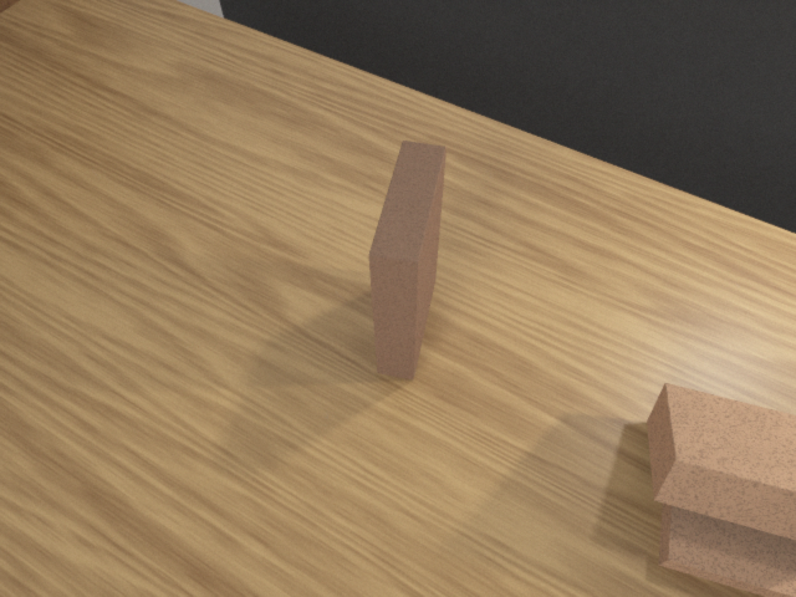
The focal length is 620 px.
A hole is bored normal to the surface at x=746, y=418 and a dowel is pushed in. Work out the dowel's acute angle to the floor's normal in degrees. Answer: 24
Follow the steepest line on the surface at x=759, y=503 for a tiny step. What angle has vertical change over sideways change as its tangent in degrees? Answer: 66
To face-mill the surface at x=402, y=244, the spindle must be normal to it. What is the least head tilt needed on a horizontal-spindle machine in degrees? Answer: 90
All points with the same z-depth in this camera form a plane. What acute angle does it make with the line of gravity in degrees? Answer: 57
